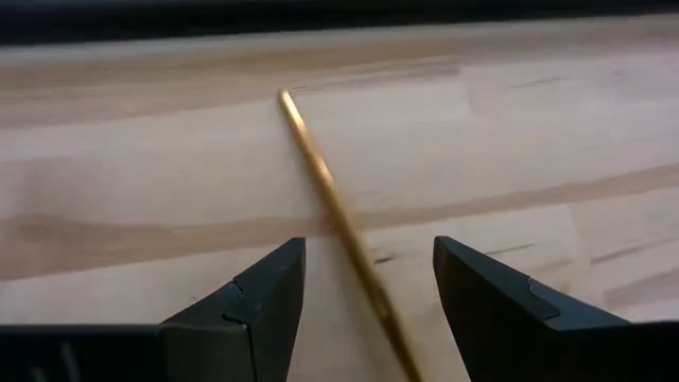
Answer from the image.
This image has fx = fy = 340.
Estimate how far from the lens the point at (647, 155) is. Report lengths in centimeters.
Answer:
I'd say 16.2 cm.
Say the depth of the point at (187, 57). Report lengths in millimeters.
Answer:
Maybe 149 mm.
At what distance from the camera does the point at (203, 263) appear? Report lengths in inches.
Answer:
Depth: 4.8 in.
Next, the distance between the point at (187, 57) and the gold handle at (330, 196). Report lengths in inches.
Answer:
I'd say 3.5 in.
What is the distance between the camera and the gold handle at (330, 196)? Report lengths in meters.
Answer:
I'd estimate 0.135 m.
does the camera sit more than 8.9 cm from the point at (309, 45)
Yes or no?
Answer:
yes
